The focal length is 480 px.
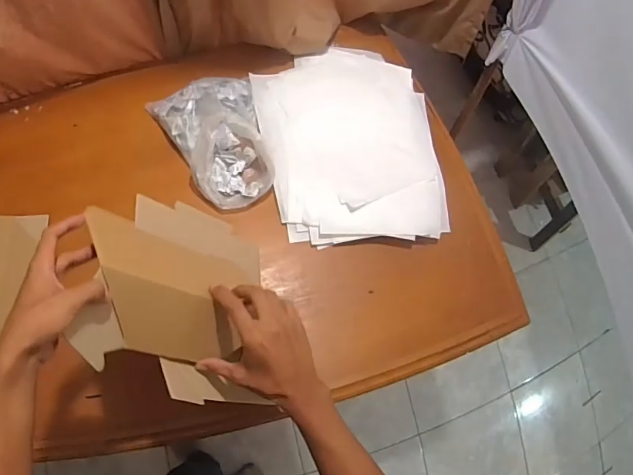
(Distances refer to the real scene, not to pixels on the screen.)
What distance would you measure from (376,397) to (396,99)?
2.714 ft

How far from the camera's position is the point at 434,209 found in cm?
88.0

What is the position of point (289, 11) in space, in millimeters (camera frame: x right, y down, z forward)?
(-29, -444, 882)

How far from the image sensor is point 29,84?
838 millimetres

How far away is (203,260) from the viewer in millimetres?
604

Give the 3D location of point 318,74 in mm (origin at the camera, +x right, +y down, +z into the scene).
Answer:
(18, -335, 962)

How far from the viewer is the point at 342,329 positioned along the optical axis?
2.646 feet

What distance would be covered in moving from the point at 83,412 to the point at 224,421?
22.5 cm

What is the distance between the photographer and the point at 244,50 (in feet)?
3.386

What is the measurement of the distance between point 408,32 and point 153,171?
2.537 ft

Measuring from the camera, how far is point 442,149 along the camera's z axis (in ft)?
3.058

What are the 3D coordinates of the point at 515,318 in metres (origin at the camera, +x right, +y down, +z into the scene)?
(0.398, 0.154, 0.860)

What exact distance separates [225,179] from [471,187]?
484mm

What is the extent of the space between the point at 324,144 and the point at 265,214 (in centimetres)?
17.1

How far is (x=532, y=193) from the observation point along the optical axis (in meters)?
1.749

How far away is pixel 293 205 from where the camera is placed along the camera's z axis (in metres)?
0.839

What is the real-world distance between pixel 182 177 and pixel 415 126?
47.7 cm

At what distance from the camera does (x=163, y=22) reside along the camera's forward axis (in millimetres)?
853
